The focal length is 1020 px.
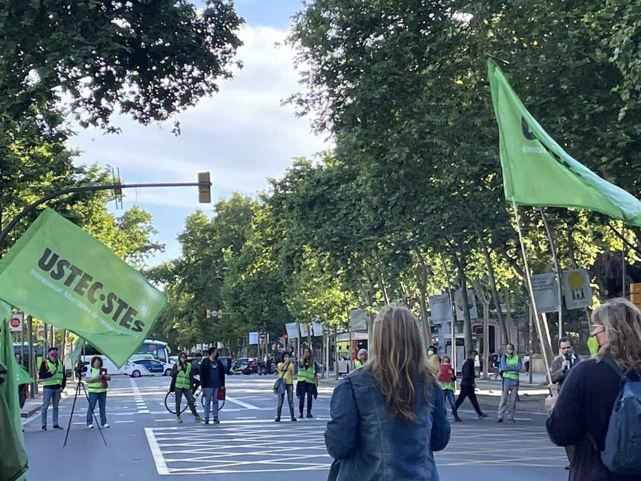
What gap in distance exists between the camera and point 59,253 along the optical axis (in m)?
7.20

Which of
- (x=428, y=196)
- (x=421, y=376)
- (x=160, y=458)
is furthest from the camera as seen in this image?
(x=428, y=196)

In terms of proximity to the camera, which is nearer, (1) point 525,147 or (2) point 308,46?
(1) point 525,147

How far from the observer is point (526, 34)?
71.2ft

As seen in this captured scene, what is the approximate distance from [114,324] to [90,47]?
1356 centimetres

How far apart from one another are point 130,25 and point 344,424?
702 inches

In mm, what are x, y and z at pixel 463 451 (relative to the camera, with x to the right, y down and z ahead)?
(2242, 3311, 16099)

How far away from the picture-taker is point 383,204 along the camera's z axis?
30.0 meters

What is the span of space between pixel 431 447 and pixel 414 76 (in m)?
20.2

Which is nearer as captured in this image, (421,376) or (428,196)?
(421,376)

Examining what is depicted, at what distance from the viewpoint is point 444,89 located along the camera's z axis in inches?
959

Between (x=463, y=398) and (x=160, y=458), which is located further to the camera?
(x=463, y=398)

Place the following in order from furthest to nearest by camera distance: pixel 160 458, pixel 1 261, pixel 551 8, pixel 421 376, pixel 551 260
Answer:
pixel 551 260, pixel 551 8, pixel 160 458, pixel 1 261, pixel 421 376

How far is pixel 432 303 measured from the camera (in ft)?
144

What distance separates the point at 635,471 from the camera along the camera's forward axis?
4.41 meters

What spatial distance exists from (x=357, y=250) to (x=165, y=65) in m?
18.0

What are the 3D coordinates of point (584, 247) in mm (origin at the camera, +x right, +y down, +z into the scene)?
(10414, 267, 40578)

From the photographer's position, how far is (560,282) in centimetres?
2829

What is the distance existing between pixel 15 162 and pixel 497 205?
44.6ft

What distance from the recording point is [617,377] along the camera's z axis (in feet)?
15.0

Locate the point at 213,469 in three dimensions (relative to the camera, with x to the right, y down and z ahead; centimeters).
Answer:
(-145, 309, 1381)

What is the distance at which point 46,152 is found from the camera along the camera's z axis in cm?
3084

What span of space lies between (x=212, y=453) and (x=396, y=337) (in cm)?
1210
